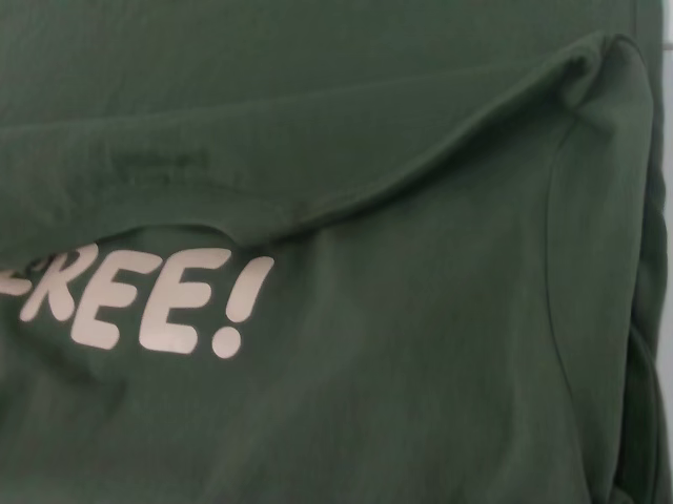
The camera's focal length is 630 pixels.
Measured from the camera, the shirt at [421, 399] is 235 mm away.
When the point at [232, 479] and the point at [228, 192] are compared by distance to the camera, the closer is the point at [232, 479].
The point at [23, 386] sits 310 mm from the camera.
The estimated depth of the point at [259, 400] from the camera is 260 mm.
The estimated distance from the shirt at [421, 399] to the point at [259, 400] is 68 mm.
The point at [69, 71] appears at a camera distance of 445 mm.
